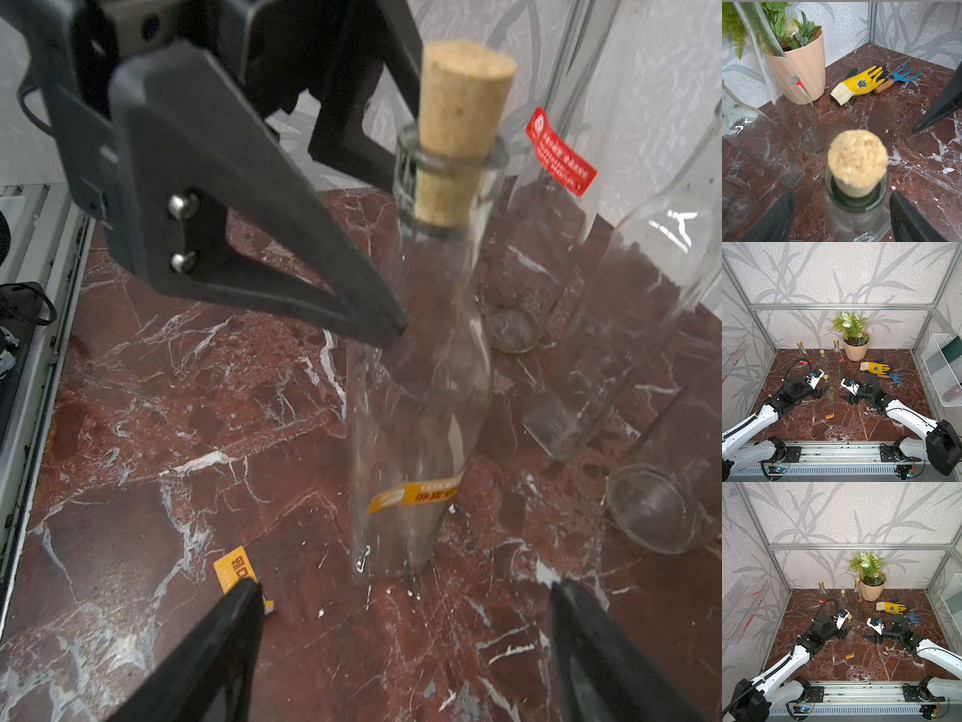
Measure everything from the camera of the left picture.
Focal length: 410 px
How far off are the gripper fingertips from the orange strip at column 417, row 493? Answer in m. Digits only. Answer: 0.086
